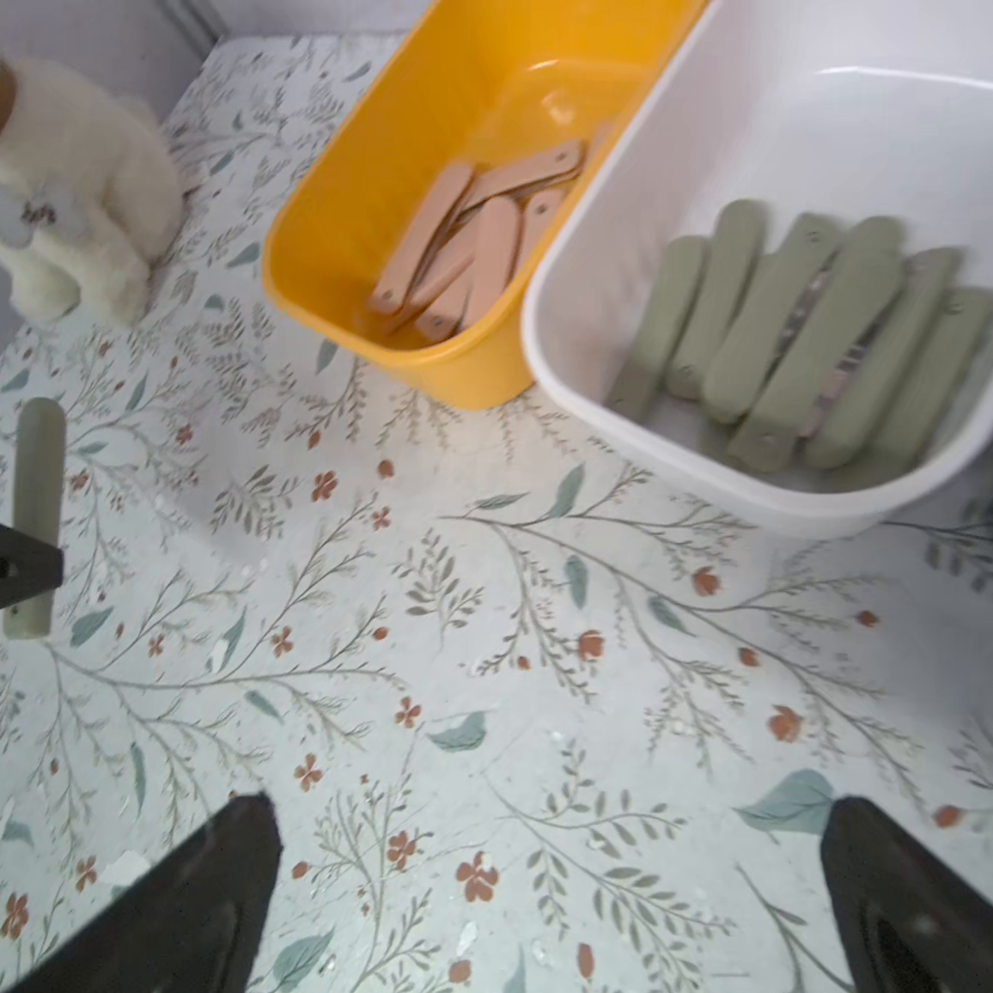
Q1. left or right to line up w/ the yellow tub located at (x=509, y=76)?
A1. left

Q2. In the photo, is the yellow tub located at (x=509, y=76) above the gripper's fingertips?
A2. yes

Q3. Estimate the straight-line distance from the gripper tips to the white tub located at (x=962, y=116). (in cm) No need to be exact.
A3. 33 centimeters

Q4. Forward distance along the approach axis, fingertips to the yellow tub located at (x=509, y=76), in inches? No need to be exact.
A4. 15 inches

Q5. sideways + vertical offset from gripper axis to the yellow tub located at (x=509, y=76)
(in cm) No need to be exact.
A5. left: 3 centimeters, then up: 15 centimeters

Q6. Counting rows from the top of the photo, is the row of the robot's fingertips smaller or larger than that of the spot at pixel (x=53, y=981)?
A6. smaller

